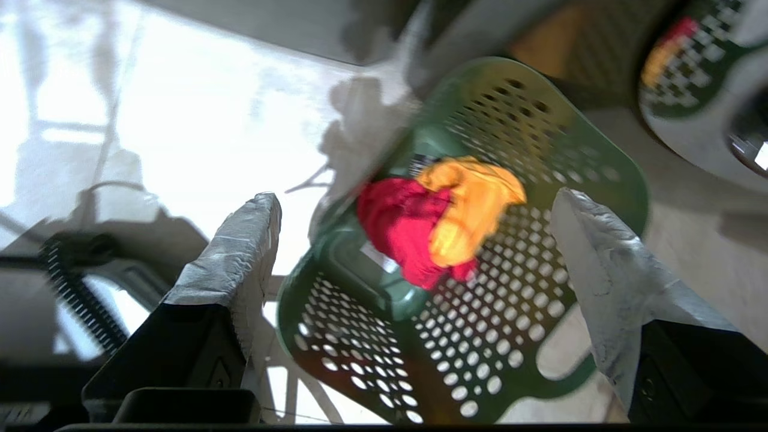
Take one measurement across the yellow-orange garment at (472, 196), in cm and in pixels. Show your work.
Real span ≈ 14.4 cm
Edges: (465, 156), (481, 244)
Apparent span = sqrt((481 - 465)^2 + (244 - 156)^2) = 89 px
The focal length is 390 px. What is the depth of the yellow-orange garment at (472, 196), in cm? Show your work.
Depth = focal length * real span / apparent span = 390 * 14.4 / 89 = 63.1 cm
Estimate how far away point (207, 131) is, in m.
0.63
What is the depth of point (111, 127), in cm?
59.9
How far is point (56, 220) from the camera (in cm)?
59.3
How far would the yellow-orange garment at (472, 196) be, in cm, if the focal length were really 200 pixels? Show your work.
Depth = focal length * real span / apparent span = 200 * 14.4 / 89 = 32.4 cm
